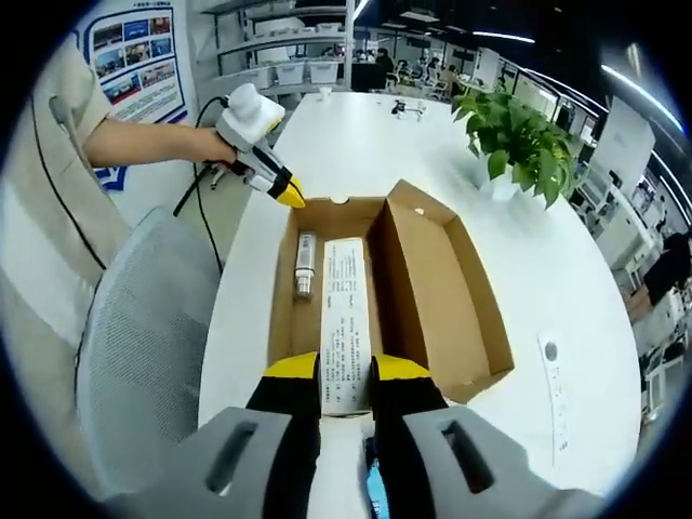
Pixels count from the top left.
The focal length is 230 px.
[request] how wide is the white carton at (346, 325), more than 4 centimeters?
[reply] No.
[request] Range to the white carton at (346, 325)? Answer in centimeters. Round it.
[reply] About 12 centimeters from the camera.
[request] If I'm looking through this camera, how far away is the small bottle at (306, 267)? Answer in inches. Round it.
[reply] The small bottle at (306, 267) sits about 13 inches away.
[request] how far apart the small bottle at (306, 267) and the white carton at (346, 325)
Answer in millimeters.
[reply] My estimate is 229 millimeters.
